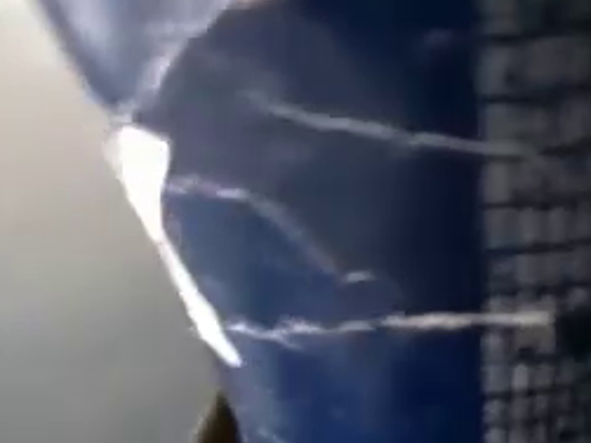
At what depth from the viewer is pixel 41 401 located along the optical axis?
0.221 meters

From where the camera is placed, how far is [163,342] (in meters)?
0.231

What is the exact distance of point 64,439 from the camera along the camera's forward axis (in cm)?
21.1

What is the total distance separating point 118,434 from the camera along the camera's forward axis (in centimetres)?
20.9

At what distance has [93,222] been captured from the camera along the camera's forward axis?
0.277 metres

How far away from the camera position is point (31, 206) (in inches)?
11.34

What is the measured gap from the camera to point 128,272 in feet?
0.837
